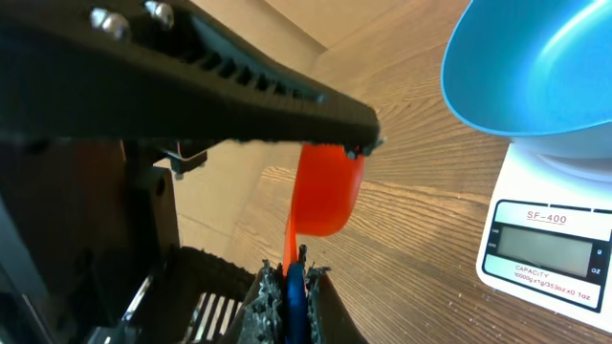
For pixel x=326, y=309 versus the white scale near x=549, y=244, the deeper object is the white scale near x=549, y=244.
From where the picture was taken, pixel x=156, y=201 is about 12 cm away.
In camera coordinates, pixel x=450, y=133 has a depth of 34 cm.
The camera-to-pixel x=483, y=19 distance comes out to 23 cm.
